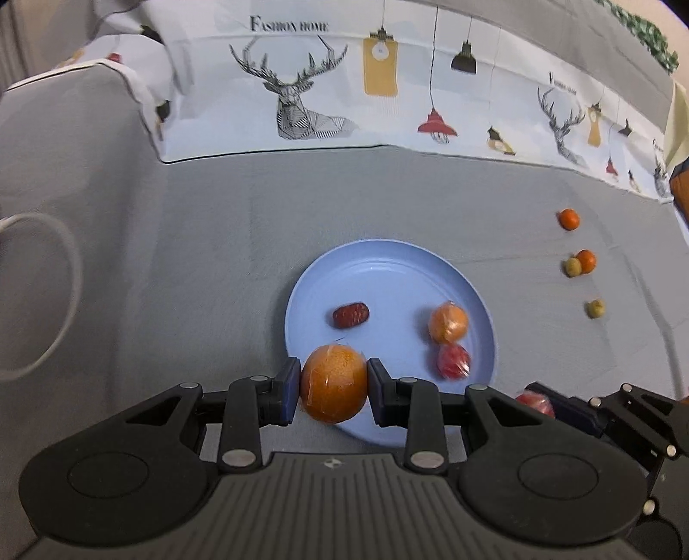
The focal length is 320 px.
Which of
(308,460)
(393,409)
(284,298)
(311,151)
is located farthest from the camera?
(311,151)

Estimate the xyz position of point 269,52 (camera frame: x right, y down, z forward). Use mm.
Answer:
(-104, -368, 395)

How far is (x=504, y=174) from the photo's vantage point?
1.533 feet

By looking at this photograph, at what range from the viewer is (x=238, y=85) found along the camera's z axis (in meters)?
0.41

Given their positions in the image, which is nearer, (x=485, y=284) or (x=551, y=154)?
(x=485, y=284)

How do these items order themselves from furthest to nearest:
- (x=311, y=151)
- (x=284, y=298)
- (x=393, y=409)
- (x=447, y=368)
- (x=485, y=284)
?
(x=311, y=151) → (x=485, y=284) → (x=284, y=298) → (x=447, y=368) → (x=393, y=409)

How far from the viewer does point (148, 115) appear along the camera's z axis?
309mm

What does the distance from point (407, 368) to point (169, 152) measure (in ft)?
1.34

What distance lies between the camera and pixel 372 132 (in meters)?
0.46

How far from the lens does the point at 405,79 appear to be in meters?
0.46

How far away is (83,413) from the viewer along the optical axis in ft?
0.52

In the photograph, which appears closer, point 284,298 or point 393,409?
point 393,409

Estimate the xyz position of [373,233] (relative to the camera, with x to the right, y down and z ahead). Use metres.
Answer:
(0.043, -0.060, 0.355)

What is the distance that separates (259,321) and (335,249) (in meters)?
0.10

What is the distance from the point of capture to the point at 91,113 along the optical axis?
203mm

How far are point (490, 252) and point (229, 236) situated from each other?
1.021ft

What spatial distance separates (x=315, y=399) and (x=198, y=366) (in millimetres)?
165

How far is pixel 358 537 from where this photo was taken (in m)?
0.04

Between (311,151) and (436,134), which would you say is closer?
(311,151)

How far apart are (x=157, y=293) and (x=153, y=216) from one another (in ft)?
0.34

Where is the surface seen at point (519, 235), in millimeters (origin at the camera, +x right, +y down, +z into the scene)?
(260, -73, 395)

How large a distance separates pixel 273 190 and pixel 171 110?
22.2 cm

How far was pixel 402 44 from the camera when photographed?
42.2 centimetres
